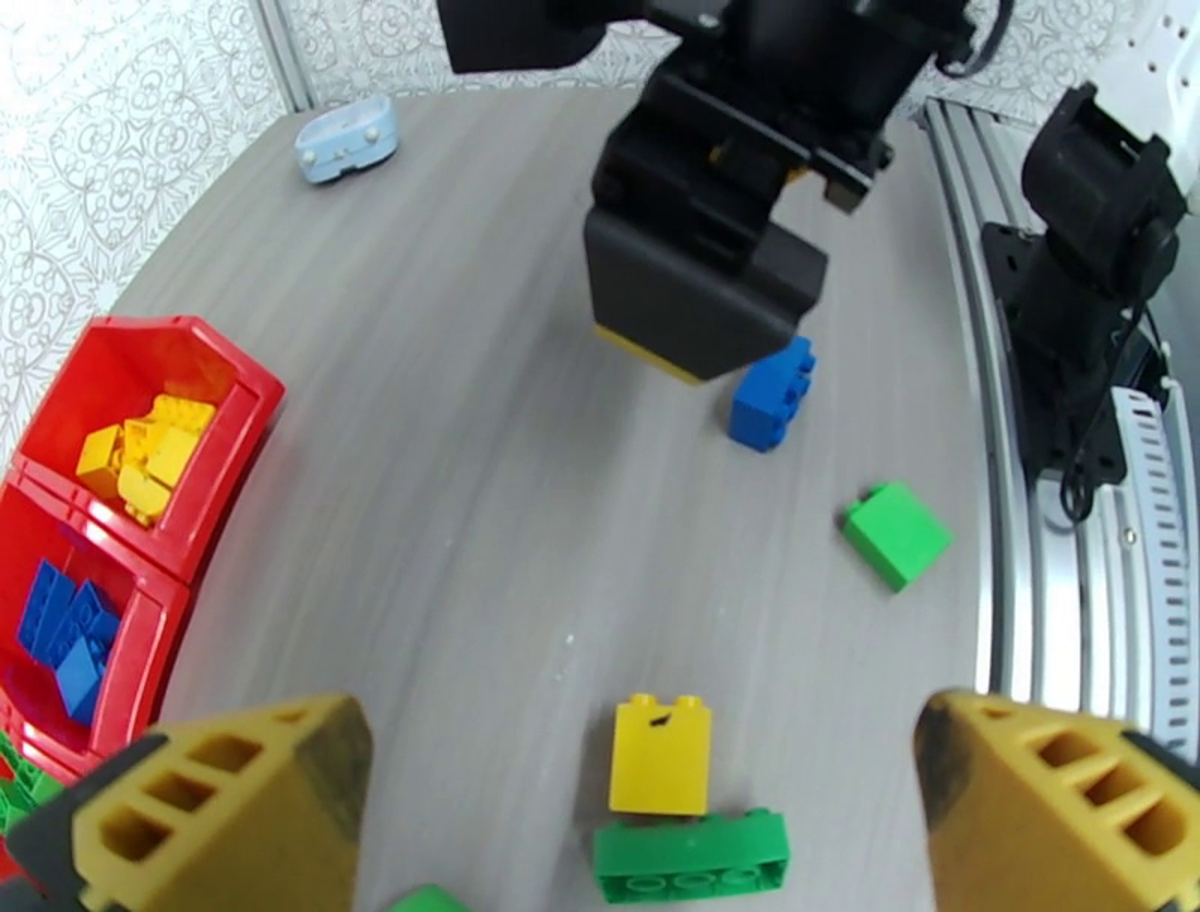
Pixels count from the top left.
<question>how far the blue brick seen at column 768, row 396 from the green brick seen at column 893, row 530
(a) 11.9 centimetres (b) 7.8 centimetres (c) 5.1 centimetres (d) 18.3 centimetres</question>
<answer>b</answer>
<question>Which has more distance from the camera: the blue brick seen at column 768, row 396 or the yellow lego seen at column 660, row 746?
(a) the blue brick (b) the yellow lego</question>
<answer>a</answer>
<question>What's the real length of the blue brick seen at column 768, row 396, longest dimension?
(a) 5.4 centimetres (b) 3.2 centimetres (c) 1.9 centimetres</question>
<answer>a</answer>
